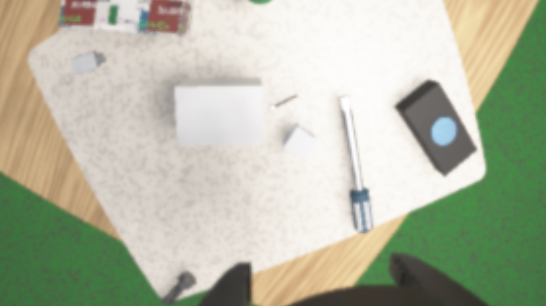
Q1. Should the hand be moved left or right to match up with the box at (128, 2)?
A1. left

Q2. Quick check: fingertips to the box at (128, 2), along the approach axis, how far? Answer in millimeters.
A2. around 105 mm

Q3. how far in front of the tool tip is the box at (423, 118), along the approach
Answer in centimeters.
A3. around 13.6 cm

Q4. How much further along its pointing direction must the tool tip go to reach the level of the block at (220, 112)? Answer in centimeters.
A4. around 9.8 cm

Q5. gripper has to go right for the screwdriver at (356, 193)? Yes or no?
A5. yes

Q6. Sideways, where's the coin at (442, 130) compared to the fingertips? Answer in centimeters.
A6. right: 12.0 cm

